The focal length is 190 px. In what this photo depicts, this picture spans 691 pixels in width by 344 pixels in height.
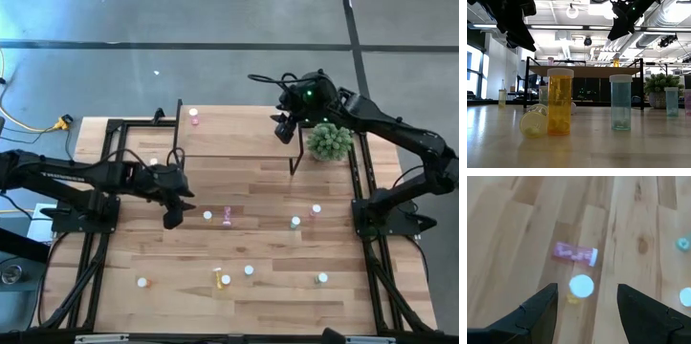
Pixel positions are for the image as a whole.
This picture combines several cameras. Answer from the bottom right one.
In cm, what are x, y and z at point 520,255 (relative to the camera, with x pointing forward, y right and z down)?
(28.0, -8.8, -0.7)

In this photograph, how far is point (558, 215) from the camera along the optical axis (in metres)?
0.318

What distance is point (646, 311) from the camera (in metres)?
0.074

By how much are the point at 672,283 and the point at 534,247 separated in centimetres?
22.9

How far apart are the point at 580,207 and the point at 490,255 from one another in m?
0.169

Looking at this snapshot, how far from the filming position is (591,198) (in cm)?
34.5

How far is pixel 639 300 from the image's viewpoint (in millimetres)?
84

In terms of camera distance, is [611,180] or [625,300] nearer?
[625,300]

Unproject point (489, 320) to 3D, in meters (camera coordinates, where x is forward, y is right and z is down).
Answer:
(0.239, -0.116, 0.078)

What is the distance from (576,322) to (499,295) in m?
0.112

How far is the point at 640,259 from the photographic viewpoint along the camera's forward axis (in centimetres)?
31.1

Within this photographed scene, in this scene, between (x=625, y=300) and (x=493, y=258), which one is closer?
(x=625, y=300)

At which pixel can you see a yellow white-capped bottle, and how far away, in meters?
[581, 286], 0.211 meters

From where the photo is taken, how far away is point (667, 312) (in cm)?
7.2

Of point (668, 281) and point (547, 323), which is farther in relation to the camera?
point (668, 281)

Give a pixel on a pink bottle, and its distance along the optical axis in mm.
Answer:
(574, 253), 290 mm

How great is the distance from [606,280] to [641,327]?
208 millimetres

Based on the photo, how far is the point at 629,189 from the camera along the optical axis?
14.52 inches

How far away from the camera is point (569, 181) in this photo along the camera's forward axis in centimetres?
35.2
